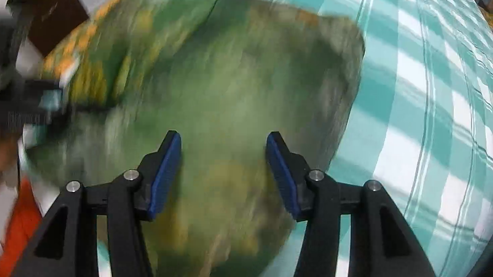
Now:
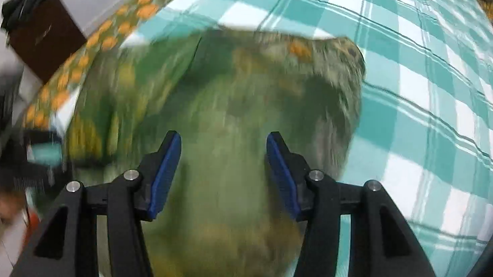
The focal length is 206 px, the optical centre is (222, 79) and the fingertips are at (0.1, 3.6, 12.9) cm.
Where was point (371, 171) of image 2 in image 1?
[371, 143]
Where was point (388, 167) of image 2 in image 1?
[387, 141]
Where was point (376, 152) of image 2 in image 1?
[375, 125]
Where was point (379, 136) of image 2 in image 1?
[378, 110]
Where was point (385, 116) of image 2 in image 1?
[383, 93]
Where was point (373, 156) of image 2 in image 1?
[372, 129]
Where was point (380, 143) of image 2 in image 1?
[379, 116]
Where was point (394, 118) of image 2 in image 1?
[392, 96]
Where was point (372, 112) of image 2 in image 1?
[371, 87]
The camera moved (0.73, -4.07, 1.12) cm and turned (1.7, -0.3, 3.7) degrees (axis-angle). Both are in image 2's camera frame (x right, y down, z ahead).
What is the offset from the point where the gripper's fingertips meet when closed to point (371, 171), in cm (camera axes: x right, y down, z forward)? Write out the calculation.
In image 1: (371, 143)
Lens distortion: too large to triangulate
Depth ≈ 18.5 cm
Right of the camera ≈ 18.5 cm
Down from the camera ≈ 11.3 cm
Offset = (right, down, depth) − fingertips = (18.5, 11.3, 18.5) − (0.1, 3.6, 12.9) = (18.4, 7.7, 5.6) cm
Is that point where the fingertips would close? no
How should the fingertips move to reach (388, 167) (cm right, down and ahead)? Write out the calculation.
In image 1: (387, 141)
Lens distortion: too large to triangulate
Depth ≈ 18.0 cm
Right of the camera ≈ 21.3 cm
Down from the camera ≈ 11.2 cm
Offset = (right, down, depth) − fingertips = (21.3, 11.2, 18.0) − (0.1, 3.6, 12.9) = (21.2, 7.6, 5.1) cm
Is that point where the fingertips would close? no
